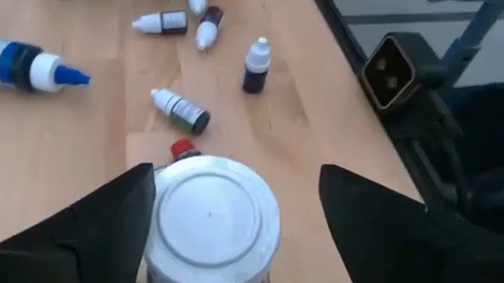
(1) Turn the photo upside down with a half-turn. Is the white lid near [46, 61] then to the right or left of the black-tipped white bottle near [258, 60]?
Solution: right
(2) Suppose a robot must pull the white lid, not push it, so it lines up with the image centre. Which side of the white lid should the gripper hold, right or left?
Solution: right
